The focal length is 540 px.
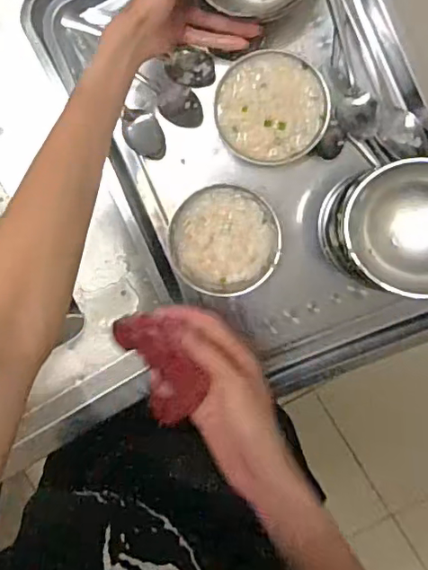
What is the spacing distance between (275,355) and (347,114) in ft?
0.864

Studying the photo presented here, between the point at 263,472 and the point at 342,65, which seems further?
the point at 342,65

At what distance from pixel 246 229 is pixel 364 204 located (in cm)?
11.4

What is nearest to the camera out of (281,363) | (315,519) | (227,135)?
(315,519)

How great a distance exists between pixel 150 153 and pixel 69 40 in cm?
15.3

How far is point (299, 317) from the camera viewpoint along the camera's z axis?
61.0 centimetres

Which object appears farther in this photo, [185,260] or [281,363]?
[281,363]

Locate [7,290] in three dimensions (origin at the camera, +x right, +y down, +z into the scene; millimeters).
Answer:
(-129, 3, 327)

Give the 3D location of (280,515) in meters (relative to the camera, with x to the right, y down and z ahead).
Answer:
(0.045, 0.164, 0.436)

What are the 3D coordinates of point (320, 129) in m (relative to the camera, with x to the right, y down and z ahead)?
(0.102, -0.153, 0.530)

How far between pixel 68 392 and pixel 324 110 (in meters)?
0.429

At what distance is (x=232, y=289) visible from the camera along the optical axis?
567 millimetres

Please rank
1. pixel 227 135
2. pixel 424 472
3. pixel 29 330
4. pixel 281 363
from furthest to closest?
pixel 424 472 > pixel 281 363 > pixel 227 135 > pixel 29 330

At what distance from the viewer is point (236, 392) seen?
1.480ft

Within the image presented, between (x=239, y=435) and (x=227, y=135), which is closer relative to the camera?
(x=239, y=435)

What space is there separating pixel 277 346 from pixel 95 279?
0.218 meters

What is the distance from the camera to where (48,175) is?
0.356 meters

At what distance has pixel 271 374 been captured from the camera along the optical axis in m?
0.618

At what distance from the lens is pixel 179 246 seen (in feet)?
1.814

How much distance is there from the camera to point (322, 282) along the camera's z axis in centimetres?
60.4

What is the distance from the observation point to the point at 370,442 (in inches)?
81.23

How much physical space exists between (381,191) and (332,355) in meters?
0.194

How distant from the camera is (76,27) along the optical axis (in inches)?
21.38
